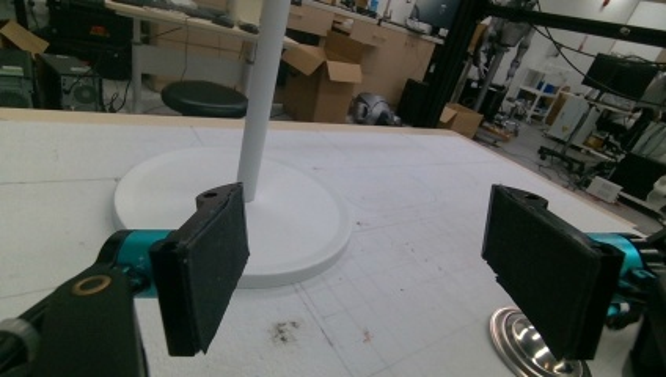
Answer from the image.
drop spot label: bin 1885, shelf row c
When you look at this picture and think about how far things are from the camera, which would you say is nearer, the point at <329, 274> or the point at <341, 117>?
point at <329, 274>
What's the depth to the point at <519, 346> in mm? Just the number.
252
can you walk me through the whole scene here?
two black gripper fingers with teal parts reach in over a white tabletop, where a white pole rises from a round white base and a shiny round metal object sits at the lower right. behind the table is a cluttered room with cardboard boxes, a dark round stool, computers and shelves.
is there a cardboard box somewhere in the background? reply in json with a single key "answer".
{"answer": "yes"}
How far is the point at <209, 164> from me, looking through this camera in mm? Just the number.
360
Which of these is closer to the viewer: the stand at <291, 212> or the point at <253, 24>?
stand at <291, 212>
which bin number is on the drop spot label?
bin 1885
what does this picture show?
a robot gripper's open black fingers over a white table with a white pole on a round base, in a messy lab-like room.
